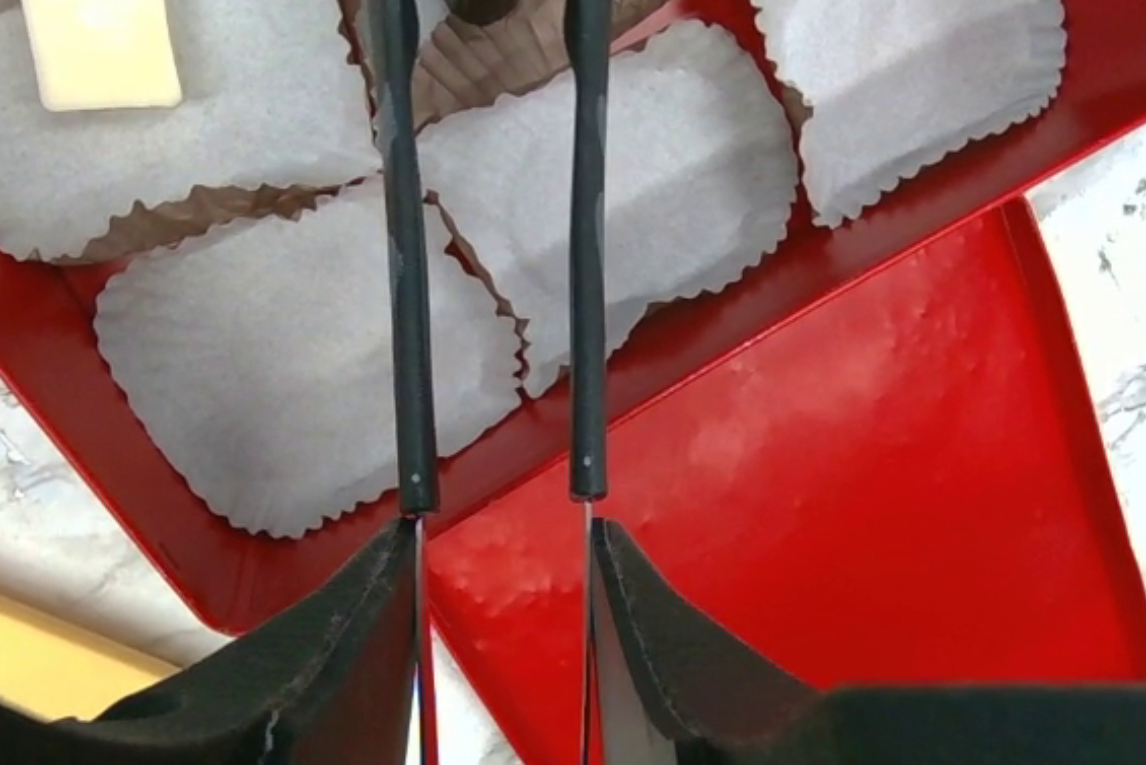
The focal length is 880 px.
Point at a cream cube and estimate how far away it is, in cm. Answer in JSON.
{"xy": [94, 5], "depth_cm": 17.3}
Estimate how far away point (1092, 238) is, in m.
0.26
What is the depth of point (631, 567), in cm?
11.7
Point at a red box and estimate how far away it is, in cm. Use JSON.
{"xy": [883, 485], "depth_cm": 26.9}
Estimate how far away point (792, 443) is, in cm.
25.7
